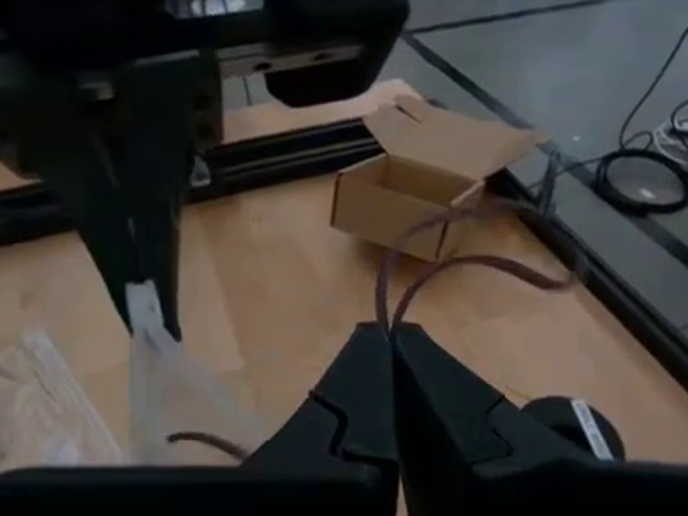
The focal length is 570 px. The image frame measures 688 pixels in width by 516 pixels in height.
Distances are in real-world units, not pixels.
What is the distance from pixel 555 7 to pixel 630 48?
0.580 m

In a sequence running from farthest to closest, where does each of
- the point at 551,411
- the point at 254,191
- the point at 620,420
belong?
1. the point at 254,191
2. the point at 620,420
3. the point at 551,411

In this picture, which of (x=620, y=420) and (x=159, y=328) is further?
(x=620, y=420)

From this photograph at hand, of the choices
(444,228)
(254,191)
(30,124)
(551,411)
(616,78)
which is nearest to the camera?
(30,124)

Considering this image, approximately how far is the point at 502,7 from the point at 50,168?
3305mm

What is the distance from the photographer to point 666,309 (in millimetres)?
1468

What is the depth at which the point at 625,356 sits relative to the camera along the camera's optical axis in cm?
45.1

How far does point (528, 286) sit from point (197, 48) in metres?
0.405

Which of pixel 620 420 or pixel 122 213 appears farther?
pixel 620 420

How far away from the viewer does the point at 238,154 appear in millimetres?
642

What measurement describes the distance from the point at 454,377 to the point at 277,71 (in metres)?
0.136

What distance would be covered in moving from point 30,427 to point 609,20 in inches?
127.95

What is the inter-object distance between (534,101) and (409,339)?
2400 millimetres

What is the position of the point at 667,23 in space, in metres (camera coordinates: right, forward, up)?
(1.613, 2.866, 1.167)

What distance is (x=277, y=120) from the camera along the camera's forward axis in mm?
714

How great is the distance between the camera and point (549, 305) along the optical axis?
0.492 m

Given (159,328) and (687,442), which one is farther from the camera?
(687,442)

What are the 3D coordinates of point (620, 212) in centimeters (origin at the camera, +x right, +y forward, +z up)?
(84.1, 176.2, 13.9)

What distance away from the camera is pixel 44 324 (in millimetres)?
474

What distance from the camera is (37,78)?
15.0cm

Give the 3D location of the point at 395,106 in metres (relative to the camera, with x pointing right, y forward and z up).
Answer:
(0.058, 0.651, 0.172)

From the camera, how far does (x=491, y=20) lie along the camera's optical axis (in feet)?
9.587

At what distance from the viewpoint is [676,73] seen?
2.457 m
